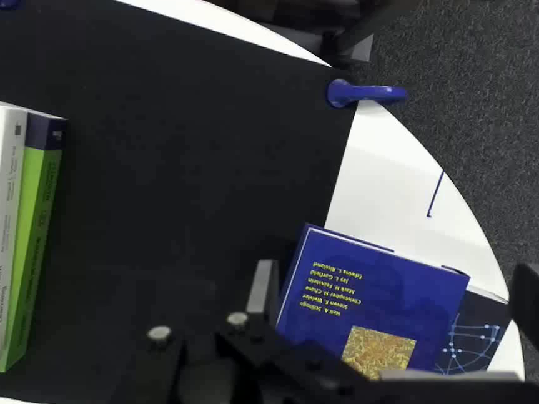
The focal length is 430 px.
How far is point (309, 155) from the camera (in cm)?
46.8
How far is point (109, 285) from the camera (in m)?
0.458
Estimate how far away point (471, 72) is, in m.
1.276
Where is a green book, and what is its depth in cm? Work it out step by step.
Location: (32, 263)
Edges: (11, 367), (47, 116)
Span in the image = sqrt((47 - 11)**2 + (367 - 116)**2) = 254 px
Real span ~ 25.1 cm
Depth = focal length * real span / span in the image = 430 * 25.1 / 254 = 42.5 cm
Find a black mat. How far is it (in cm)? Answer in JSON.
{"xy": [177, 174], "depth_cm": 44.7}
